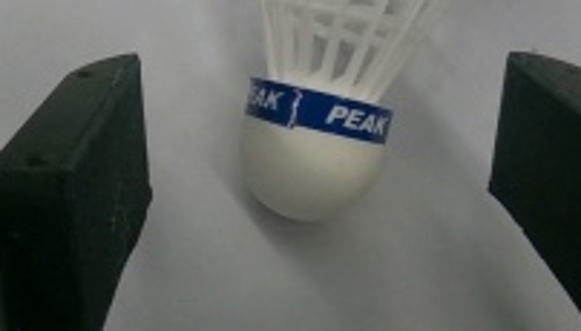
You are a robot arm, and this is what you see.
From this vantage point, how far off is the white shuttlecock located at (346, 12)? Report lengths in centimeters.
around 9.8 centimeters

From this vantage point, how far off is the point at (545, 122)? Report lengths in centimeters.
around 8.7 centimeters

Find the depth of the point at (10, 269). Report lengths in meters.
around 0.072 meters

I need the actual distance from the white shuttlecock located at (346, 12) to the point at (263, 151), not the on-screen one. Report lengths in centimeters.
around 2.7 centimeters

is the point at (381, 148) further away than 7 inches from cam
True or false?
false

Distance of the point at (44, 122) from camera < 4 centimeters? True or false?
false

